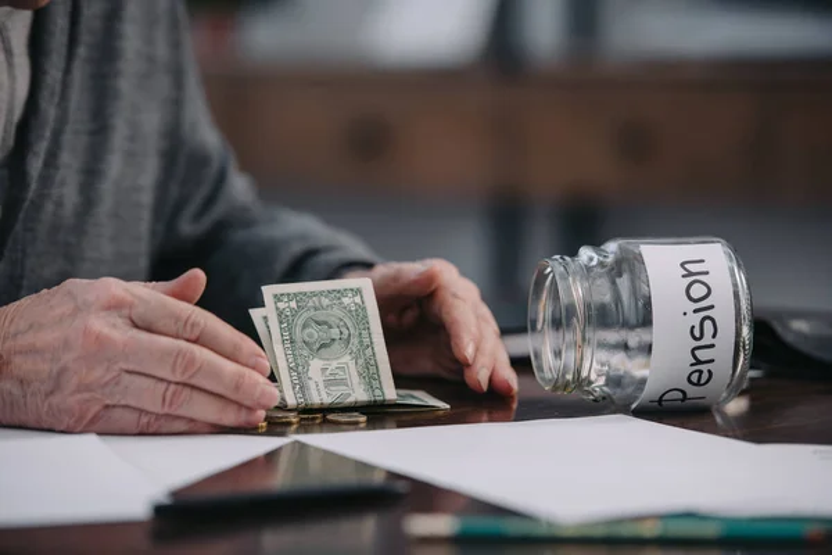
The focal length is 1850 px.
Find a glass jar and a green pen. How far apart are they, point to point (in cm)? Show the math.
Glass jar: at (642, 323), depth ~ 87.3 cm
Green pen: at (612, 530), depth ~ 68.4 cm
Difference across the image ~ 7.9 cm
Depth difference = 87.3 - 68.4 = 18.9 cm
Straight-line distance = sqrt(difference across the image**2 + depth difference**2) = sqrt(7.9**2 + 18.9**2) = 20.5 cm
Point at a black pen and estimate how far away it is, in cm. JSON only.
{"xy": [280, 501], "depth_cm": 70.9}
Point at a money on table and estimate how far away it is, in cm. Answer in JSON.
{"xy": [326, 344], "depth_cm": 91.4}
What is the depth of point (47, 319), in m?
0.852
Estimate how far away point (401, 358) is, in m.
1.042
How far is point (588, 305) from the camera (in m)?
0.891
